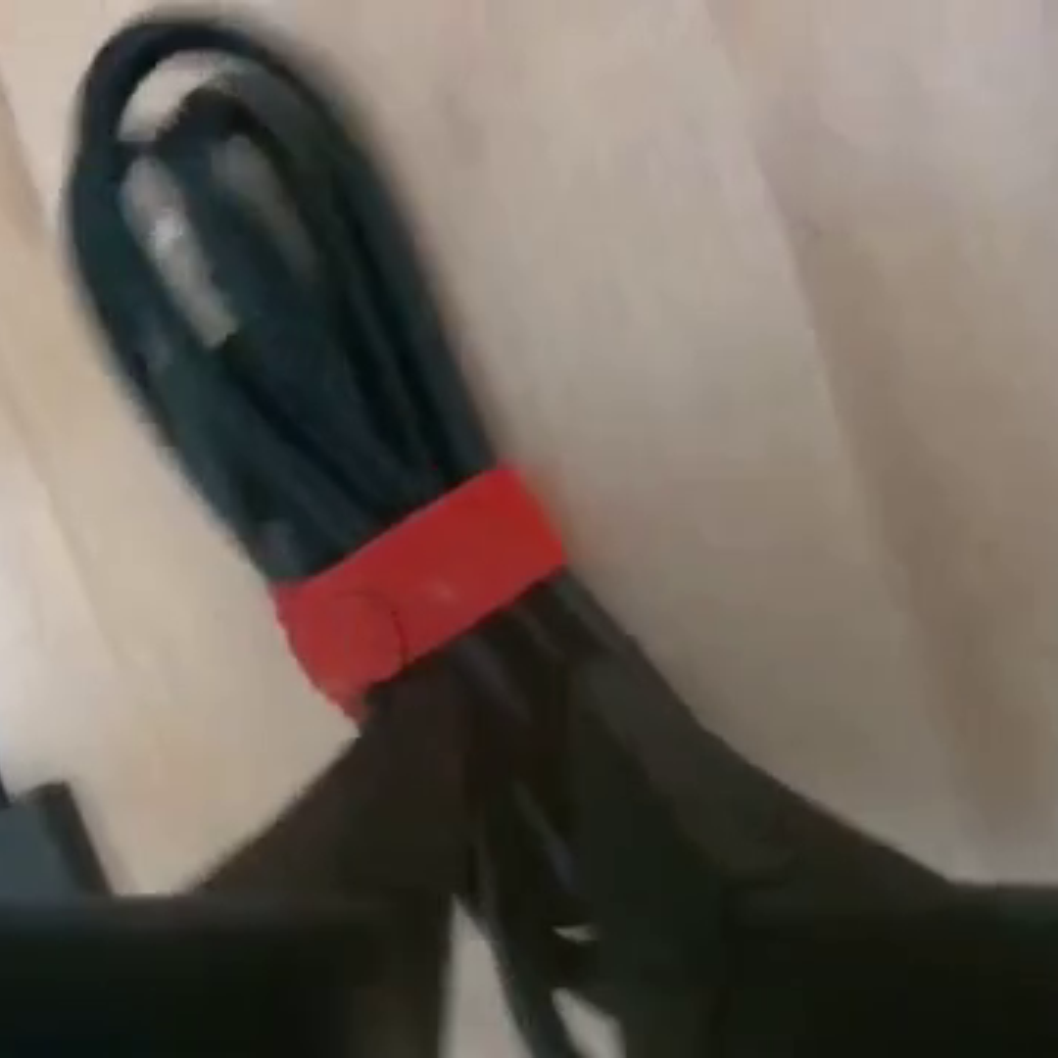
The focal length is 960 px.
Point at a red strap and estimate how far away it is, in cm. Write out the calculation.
Position in the image: (368, 615)
Edge pixels: (303, 663), (533, 499)
Apparent size = √((533 − 303)² + (663 − 499)²) = 282 px
Actual size ≈ 3.0 cm
Distance = focal length × actual size ÷ apparent size = 960 × 3.0 ÷ 282 = 10.2 cm
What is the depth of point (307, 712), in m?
0.120
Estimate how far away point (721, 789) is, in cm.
7.3
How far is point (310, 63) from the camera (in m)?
0.097
